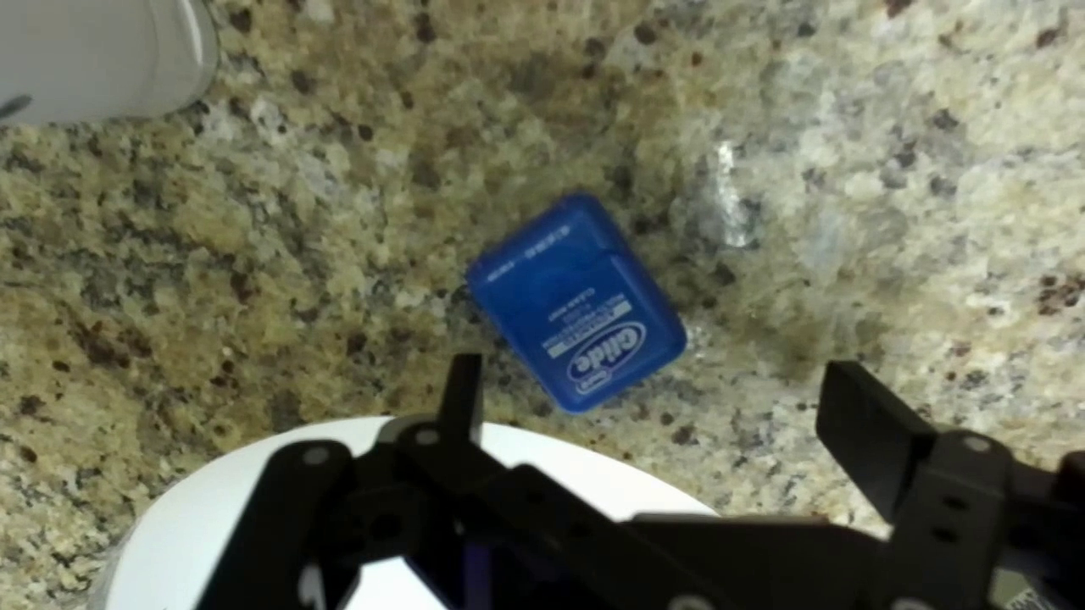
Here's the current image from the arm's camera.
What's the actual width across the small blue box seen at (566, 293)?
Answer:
0.039 metres
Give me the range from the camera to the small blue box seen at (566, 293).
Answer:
0.154 metres
